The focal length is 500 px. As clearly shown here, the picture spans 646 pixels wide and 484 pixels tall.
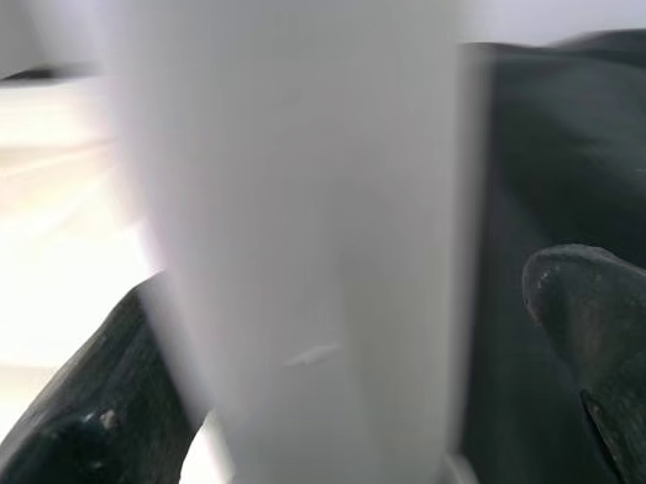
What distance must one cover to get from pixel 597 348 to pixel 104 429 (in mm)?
71

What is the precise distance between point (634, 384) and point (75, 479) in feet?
0.240

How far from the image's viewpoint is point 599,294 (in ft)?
0.244

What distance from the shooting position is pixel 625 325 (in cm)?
7.0

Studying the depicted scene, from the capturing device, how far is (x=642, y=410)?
0.218 ft

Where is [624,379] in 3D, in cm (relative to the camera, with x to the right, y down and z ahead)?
(4.4, 2.0, 7.0)

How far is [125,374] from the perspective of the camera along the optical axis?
0.214 feet

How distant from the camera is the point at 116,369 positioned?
0.065m

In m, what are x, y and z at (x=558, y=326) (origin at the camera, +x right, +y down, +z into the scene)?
(0.042, 0.015, 0.087)

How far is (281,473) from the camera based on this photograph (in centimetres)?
6.9

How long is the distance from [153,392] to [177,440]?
0.037 ft

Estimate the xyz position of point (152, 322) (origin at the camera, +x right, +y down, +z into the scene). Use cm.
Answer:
(-2.4, 1.1, 7.2)

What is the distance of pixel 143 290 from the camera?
0.076 meters

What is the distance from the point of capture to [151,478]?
0.070m

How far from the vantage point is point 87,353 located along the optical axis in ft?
0.224
